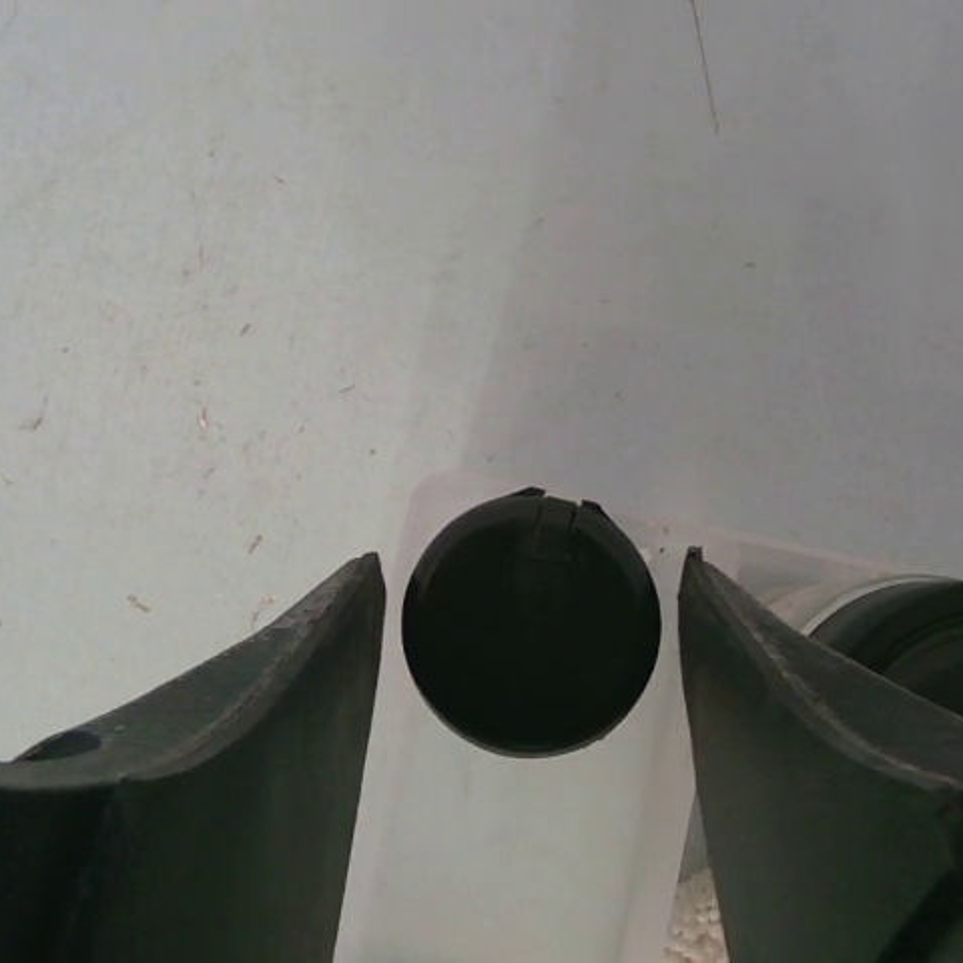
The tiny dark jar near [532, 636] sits 17 mm from the gripper's fingertips.
